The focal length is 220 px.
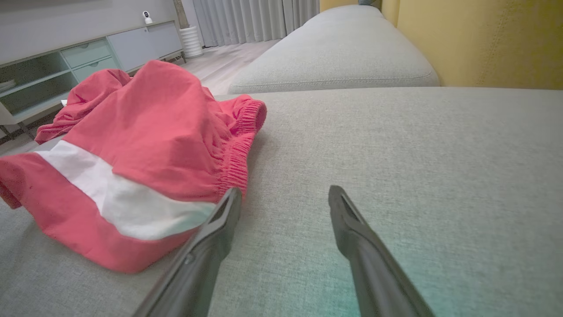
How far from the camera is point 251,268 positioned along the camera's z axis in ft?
0.438

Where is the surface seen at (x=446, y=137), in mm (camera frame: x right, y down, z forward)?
(151, -35, 195)

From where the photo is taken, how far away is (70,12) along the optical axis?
1839mm

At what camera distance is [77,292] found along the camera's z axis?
14.3 cm

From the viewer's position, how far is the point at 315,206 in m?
0.158

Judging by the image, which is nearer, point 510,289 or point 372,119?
point 510,289

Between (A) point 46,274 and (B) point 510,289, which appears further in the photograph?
(A) point 46,274

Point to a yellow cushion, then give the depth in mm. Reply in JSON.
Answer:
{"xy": [484, 39], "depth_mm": 379}

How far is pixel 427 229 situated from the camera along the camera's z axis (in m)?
0.132

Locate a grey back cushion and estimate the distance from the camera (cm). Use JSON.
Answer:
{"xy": [334, 57], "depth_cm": 57.1}

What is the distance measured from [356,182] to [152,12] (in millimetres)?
3672

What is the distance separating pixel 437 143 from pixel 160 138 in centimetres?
22.4

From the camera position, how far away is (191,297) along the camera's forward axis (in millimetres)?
61

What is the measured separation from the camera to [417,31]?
0.757 meters

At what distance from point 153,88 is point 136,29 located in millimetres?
2794

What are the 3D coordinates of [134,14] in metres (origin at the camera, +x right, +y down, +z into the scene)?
(-1.728, -1.898, 2.442)

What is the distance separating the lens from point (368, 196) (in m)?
0.158

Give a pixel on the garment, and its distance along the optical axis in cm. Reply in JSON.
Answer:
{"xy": [145, 132], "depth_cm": 16.5}

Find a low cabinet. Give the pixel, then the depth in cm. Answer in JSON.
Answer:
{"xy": [65, 66], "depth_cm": 162.6}

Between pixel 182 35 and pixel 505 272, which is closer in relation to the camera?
pixel 505 272

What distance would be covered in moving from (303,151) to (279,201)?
6.4cm
